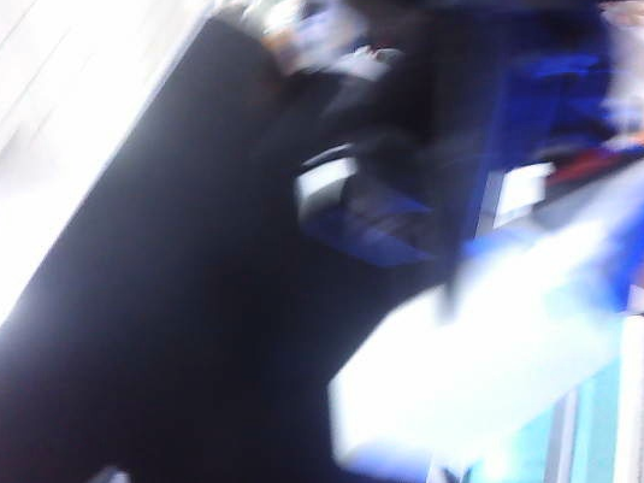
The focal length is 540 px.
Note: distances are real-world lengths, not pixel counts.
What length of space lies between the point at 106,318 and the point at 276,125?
0.693 ft

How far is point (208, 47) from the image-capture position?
0.477 metres

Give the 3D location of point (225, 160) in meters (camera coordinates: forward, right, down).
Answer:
(0.447, -0.078, -0.065)

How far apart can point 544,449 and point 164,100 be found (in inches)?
16.04

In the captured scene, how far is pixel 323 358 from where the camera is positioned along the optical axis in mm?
413

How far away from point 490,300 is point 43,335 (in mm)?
318

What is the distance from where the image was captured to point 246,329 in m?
0.402

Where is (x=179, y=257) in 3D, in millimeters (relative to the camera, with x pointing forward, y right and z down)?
(406, -105, 12)

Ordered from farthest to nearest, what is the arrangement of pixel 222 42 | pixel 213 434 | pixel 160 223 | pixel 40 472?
pixel 222 42, pixel 160 223, pixel 213 434, pixel 40 472

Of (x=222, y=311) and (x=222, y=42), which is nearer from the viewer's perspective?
(x=222, y=311)

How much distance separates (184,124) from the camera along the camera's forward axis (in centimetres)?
44.6

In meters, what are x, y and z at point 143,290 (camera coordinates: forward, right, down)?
(0.389, -0.126, 0.035)

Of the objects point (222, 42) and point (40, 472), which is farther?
point (222, 42)

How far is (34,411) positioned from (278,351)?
0.161 metres

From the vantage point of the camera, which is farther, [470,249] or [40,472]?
[40,472]

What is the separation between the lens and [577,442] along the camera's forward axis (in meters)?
0.394

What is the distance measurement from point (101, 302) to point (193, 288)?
62mm

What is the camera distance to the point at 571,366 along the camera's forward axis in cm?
14.4

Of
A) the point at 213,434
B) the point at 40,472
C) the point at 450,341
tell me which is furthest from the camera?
the point at 213,434

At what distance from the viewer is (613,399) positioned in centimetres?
40.6

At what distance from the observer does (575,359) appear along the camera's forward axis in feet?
0.471

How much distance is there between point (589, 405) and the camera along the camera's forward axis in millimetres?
403

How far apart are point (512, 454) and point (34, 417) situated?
36.1cm
